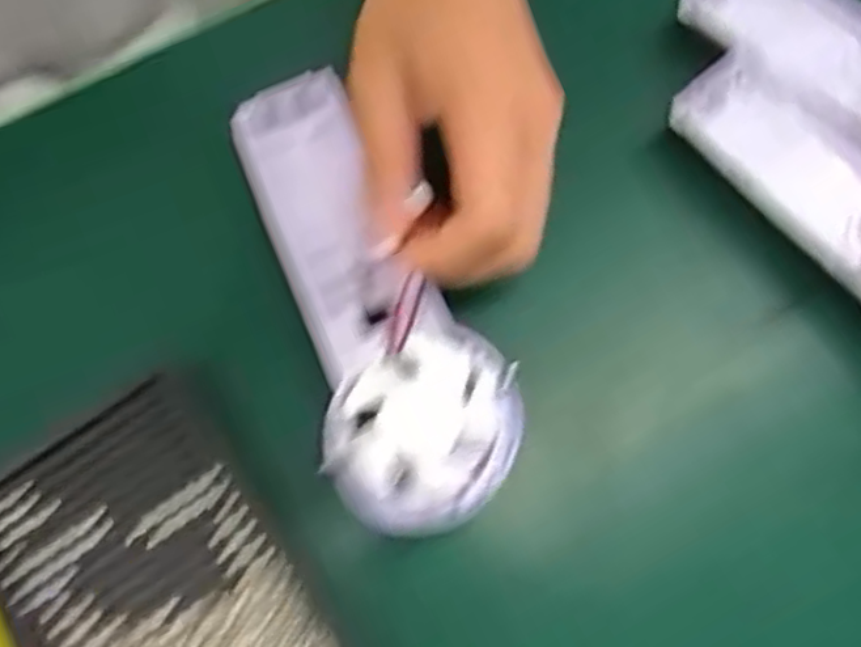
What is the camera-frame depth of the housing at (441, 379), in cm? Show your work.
Edge pixels: (327, 68), (450, 531)
Actual size parallel to the image plane ≈ 17.4 cm
Apparent size = √((450 − 327)² + (531 − 68)²) = 479 px
Focal length ≈ 860 px
Depth = focal length × actual size ÷ apparent size = 860 × 17.4 ÷ 479 = 31.2 cm
